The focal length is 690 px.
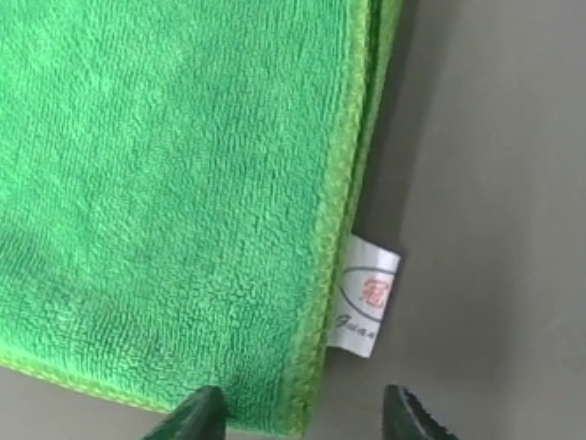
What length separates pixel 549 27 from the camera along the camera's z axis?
0.477 feet

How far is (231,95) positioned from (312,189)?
1.07 inches

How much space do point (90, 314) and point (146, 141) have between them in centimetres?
4.1

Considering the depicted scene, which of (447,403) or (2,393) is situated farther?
(2,393)

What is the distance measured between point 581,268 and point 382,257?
0.04m

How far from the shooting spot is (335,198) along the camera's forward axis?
14.4 cm

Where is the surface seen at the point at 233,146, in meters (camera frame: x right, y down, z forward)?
(-0.013, -0.015, 0.152)

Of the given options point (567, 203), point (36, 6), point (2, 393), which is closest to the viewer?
point (567, 203)

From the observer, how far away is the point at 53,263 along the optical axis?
0.16 m

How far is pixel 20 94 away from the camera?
0.548 ft

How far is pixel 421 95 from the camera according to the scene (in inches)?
6.02

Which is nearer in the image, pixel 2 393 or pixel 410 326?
pixel 410 326

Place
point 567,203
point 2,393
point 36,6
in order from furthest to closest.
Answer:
point 2,393 → point 36,6 → point 567,203

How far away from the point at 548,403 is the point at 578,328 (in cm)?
1.8

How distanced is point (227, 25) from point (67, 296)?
7.1 cm

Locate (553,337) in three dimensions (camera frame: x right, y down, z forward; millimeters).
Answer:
(56, 25, 145)

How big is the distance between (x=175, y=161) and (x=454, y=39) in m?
0.07

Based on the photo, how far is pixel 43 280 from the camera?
6.40 inches

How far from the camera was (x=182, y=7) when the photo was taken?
15.5cm

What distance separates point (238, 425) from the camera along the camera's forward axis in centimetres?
15.0

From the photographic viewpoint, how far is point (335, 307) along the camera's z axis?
15.8cm

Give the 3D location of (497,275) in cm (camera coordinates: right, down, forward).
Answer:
(4.4, 1.2, 14.8)
